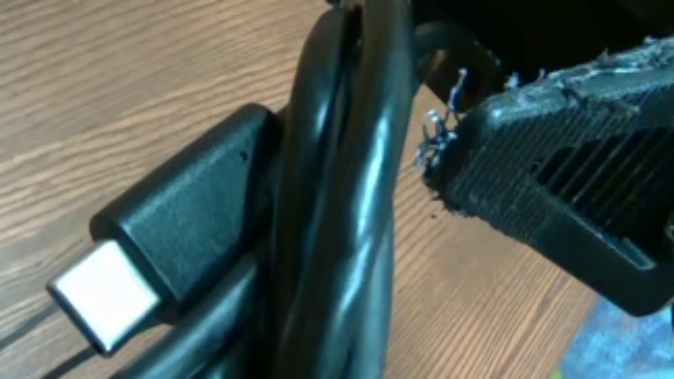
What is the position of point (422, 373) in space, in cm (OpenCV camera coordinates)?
(7.3, 16.2, 59.9)

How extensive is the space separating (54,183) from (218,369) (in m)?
0.421

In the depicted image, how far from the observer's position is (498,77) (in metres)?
0.182

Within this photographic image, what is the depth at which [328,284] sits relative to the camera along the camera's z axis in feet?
0.247

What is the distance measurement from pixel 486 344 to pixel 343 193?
625 mm

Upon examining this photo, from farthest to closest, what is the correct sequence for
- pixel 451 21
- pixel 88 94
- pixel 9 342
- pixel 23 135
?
pixel 88 94 → pixel 23 135 → pixel 9 342 → pixel 451 21

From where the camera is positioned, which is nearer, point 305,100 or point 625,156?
point 305,100

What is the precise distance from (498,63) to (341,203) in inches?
4.77

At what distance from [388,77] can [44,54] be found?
48.4 centimetres

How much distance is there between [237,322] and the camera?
0.084 metres

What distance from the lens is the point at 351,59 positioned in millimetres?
88

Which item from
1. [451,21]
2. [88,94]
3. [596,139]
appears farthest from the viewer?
[88,94]

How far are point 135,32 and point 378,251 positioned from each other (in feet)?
1.758

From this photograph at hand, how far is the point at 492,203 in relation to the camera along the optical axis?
0.110 m

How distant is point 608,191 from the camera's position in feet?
0.411

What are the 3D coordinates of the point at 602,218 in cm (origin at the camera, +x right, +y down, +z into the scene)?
(4.9, 0.5, 12.9)

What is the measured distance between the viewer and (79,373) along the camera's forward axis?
1.358 feet

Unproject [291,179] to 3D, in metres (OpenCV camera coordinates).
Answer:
(-0.006, -0.001, 0.082)

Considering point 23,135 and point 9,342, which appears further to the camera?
point 23,135

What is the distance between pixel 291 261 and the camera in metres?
0.081

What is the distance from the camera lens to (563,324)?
0.758 meters

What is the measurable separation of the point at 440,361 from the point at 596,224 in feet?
1.688

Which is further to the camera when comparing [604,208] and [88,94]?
[88,94]
